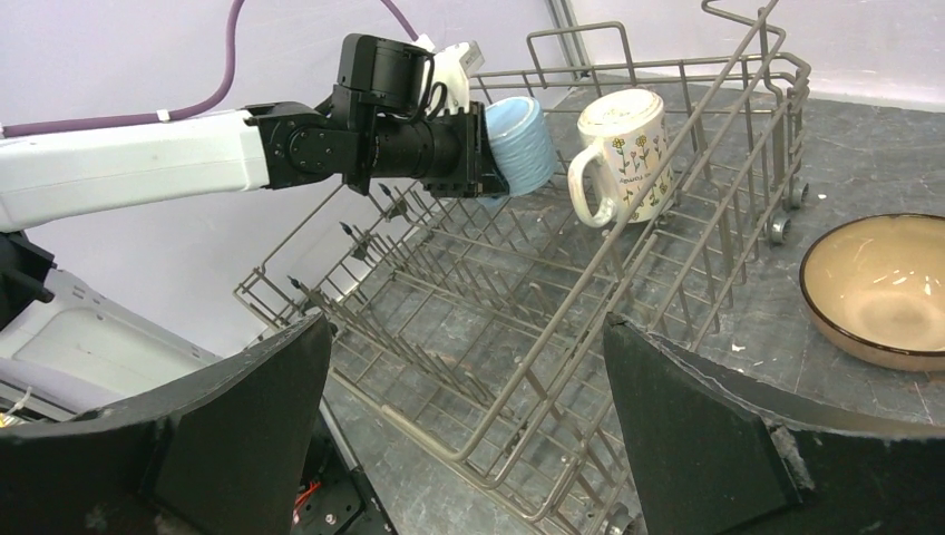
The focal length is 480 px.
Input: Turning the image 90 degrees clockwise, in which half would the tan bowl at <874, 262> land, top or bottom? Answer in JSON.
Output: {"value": "bottom"}
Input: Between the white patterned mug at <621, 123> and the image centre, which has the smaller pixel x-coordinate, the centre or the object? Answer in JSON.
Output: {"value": "the centre"}
